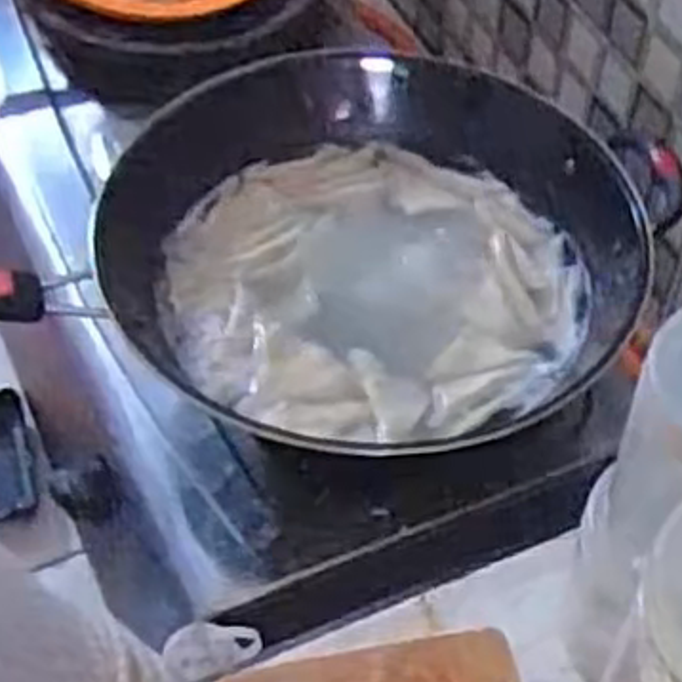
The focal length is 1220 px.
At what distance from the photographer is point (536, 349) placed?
0.761m

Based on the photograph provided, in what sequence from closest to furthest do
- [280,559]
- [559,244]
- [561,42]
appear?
[280,559] → [559,244] → [561,42]

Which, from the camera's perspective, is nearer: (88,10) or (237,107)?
(237,107)

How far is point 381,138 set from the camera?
2.886ft

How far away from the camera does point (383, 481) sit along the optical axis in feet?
2.537

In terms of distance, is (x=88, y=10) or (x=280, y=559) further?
(x=88, y=10)

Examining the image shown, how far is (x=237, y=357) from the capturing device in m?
0.761

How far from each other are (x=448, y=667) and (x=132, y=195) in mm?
413

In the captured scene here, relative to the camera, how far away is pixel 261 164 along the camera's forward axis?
2.829ft

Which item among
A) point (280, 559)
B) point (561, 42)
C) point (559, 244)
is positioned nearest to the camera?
point (280, 559)

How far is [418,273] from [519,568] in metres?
0.243

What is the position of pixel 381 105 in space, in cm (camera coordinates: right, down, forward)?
(3.0, -16.7, 88.5)

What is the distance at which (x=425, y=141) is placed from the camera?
2.889ft

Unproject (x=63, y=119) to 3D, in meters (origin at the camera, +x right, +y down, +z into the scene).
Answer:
(-0.220, -0.176, 1.003)

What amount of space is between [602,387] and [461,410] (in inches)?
5.08

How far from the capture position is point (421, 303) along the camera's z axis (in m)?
0.794

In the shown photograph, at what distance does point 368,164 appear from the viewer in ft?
2.853

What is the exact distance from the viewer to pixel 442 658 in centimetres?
54.8

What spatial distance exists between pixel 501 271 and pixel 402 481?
152 mm

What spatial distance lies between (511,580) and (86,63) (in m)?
0.590

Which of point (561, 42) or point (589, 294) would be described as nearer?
point (589, 294)

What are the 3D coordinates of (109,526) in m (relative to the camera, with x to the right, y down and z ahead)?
(-0.152, 0.123, 0.812)

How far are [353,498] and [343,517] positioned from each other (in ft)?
0.047
